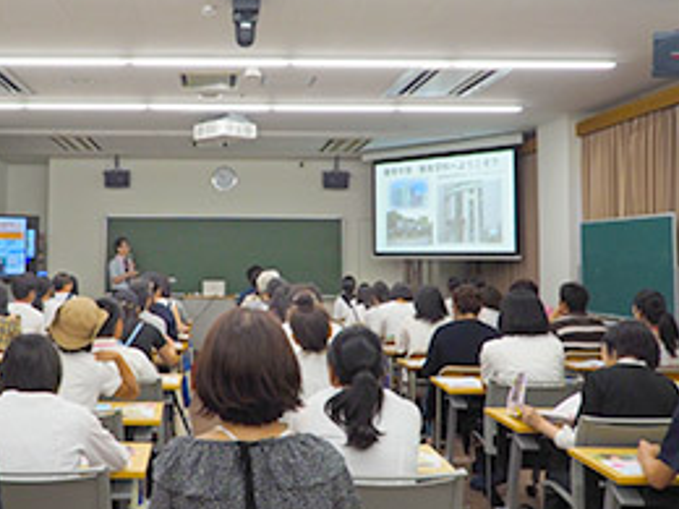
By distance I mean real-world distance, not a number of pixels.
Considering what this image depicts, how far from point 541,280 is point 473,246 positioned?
98 cm

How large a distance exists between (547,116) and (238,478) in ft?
28.4

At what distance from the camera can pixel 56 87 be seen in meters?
7.43

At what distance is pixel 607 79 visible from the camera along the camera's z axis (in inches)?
312

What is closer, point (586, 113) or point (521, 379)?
point (521, 379)

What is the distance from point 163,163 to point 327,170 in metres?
2.55

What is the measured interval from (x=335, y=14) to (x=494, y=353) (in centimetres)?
244

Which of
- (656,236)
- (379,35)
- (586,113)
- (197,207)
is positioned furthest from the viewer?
(197,207)

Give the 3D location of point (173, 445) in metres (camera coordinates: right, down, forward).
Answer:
(-0.33, 0.37, 1.59)

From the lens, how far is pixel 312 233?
42.1 feet

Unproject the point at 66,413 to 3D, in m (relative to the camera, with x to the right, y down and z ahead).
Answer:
(-0.85, 0.50, 2.48)

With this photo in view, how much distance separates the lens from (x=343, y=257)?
12841 mm

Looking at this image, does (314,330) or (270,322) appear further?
(314,330)

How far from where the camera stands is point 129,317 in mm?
5561

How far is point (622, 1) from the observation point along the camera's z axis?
554 centimetres

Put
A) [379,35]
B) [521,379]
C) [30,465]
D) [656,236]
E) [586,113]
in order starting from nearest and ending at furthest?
[30,465], [521,379], [379,35], [656,236], [586,113]

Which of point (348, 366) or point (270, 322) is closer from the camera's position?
point (270, 322)

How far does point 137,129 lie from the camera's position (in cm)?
971

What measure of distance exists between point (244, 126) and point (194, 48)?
173 cm

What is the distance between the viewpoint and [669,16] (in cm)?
594

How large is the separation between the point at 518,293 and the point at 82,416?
2.93m

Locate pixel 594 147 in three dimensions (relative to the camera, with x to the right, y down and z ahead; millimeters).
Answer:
(2655, -1150, 9280)

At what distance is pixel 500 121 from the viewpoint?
9.82 m
